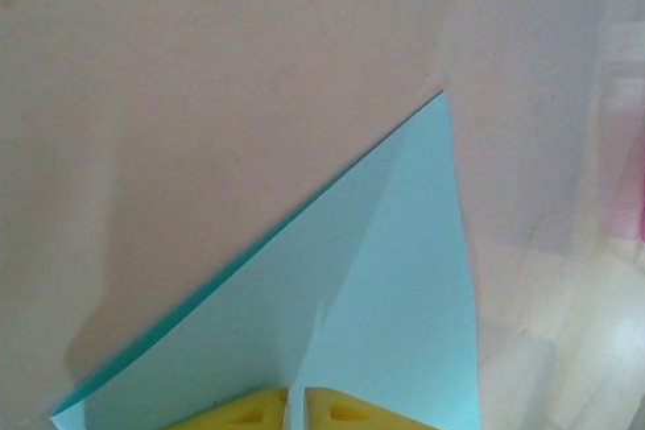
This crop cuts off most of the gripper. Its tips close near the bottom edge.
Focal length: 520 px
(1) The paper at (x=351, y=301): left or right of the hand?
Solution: right
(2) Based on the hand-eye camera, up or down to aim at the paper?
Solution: up
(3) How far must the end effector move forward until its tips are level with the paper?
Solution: 1.9 centimetres
